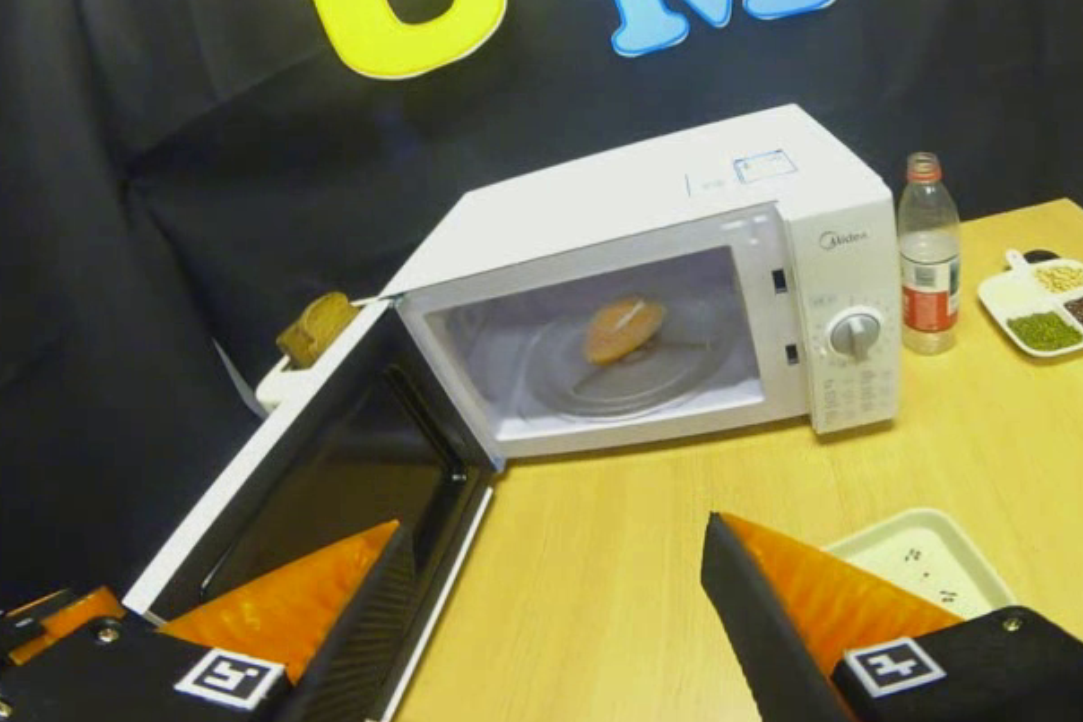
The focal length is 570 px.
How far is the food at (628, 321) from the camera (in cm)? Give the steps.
Actual size ≈ 10.0 cm
Edge pixels: (585, 351), (657, 303)
Apparent size = √((657 - 585)² + (351 - 303)²) = 87 px
Distance = focal length · actual size / apparent size = 570 · 10.0 / 87 = 65.5 cm
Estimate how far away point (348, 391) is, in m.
0.407
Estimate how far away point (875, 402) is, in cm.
42.1
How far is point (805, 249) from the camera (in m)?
0.364
